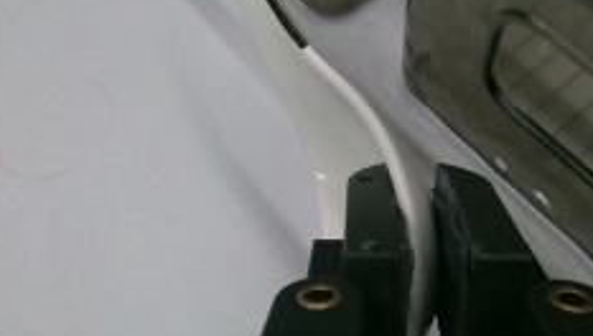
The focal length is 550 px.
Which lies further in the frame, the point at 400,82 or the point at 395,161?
the point at 400,82

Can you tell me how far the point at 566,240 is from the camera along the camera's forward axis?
146 millimetres

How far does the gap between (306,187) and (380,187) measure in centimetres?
7.1

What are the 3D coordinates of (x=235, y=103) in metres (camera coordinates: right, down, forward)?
(-0.019, -0.021, 0.184)

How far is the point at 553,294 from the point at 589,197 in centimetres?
7.1

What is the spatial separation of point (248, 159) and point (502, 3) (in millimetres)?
89

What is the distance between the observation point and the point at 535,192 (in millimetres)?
146

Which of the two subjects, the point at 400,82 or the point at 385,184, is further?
the point at 400,82

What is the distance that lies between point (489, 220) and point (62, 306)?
0.127 meters

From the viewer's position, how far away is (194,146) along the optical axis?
7.02 inches

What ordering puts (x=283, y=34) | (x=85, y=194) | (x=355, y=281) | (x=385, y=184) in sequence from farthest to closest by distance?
1. (x=85, y=194)
2. (x=283, y=34)
3. (x=385, y=184)
4. (x=355, y=281)

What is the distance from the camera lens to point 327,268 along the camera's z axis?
0.279 ft

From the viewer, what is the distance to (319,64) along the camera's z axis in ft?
0.396

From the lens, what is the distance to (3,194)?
181 mm

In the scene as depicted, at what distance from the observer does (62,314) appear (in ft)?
0.525

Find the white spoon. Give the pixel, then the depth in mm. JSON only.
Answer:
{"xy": [329, 105], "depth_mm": 118}

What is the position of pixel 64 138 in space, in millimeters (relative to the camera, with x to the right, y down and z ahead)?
(-74, -9, 187)

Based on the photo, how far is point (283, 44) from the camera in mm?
126
